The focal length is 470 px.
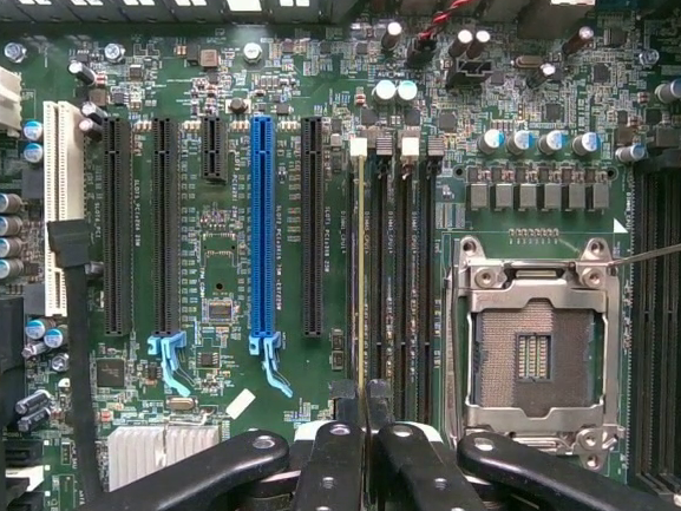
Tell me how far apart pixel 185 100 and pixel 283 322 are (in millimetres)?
106

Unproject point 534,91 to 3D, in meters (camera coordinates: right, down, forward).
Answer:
(0.085, -0.072, 0.206)

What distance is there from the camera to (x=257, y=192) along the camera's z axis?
0.20 meters

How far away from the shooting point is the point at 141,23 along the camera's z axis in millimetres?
198

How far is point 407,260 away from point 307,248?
0.04 meters

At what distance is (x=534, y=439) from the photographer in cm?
20.5

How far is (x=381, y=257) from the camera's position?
202 mm

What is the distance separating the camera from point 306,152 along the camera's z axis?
7.71 inches

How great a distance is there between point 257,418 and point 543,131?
0.18m

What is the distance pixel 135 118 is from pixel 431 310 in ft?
0.50

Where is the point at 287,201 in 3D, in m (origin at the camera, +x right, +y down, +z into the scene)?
(-0.023, -0.024, 0.202)

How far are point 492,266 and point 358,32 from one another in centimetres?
11.7

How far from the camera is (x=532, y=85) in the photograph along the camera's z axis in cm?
20.5

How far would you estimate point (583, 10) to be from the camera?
179 mm

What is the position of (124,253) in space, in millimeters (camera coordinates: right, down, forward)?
(-92, -1, 195)

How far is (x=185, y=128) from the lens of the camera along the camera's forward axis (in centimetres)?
20.0

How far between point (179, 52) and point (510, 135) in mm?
149

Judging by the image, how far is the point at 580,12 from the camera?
181 millimetres
